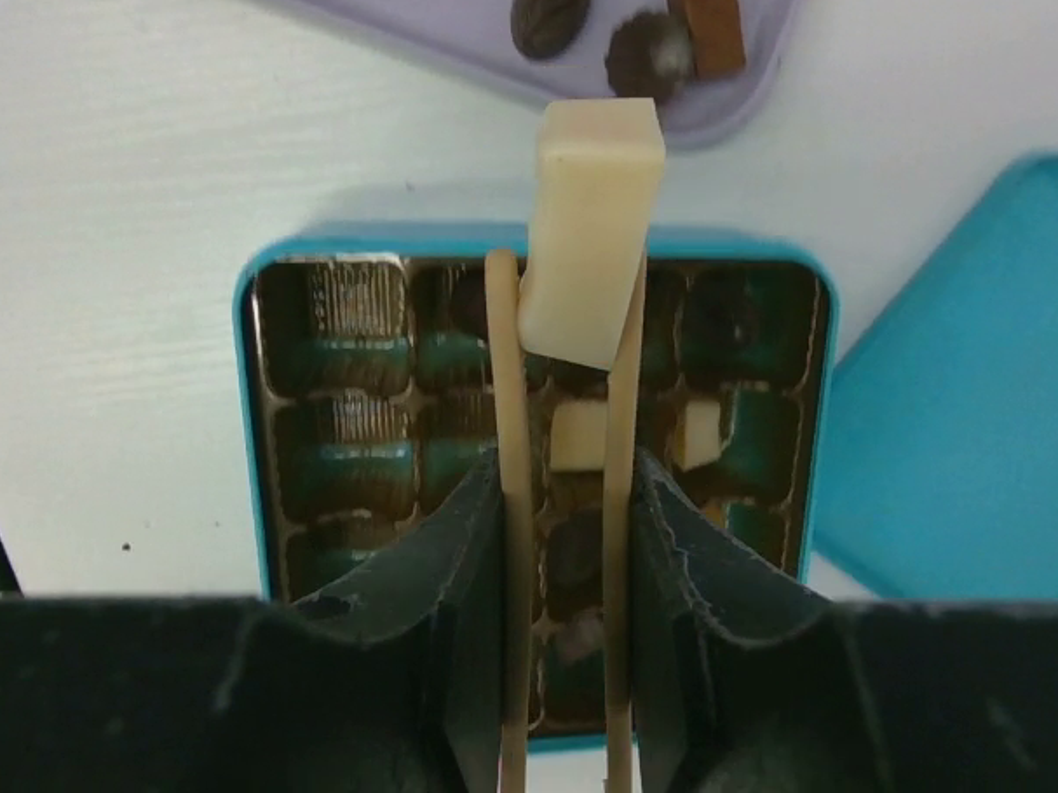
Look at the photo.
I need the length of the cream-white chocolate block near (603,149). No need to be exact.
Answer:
0.04 meters
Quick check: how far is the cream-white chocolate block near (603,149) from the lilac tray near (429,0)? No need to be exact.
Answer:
0.18 meters
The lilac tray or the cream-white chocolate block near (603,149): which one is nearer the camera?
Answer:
the cream-white chocolate block
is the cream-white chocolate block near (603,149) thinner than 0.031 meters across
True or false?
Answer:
true
